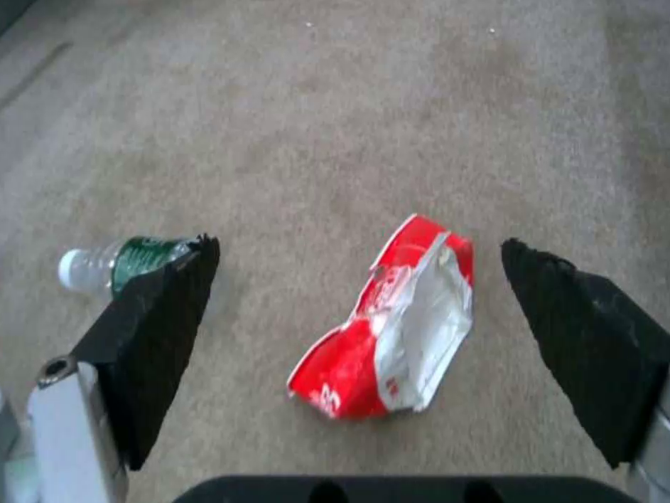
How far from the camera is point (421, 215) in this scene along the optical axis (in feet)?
1.111

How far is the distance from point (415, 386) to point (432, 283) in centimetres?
5.9

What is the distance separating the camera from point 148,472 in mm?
268

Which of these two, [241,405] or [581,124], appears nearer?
[241,405]

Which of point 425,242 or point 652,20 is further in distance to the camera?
point 652,20

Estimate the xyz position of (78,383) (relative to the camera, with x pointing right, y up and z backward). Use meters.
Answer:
(-0.050, -0.019, -0.066)

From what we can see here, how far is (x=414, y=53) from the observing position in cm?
47.6

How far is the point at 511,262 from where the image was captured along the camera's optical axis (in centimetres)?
11.9

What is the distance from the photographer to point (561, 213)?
1.025 feet

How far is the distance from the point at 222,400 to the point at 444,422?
0.577 feet

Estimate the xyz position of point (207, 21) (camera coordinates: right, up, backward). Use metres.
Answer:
(-0.243, 0.330, -0.655)

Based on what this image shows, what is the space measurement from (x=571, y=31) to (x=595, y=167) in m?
0.190

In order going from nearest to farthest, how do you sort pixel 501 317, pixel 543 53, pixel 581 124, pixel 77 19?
pixel 501 317
pixel 581 124
pixel 543 53
pixel 77 19

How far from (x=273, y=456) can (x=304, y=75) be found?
0.390 metres

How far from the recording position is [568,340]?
93 millimetres

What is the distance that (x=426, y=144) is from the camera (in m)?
0.386

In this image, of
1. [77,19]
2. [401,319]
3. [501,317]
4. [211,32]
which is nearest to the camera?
[401,319]

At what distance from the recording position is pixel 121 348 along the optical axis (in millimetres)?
74

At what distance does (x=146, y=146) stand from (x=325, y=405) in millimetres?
410

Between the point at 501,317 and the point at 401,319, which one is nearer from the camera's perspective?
the point at 401,319

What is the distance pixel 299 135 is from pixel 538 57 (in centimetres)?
30.3

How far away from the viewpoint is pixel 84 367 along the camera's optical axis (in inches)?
2.74

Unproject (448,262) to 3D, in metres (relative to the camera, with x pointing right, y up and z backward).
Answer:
(0.079, -0.005, -0.239)
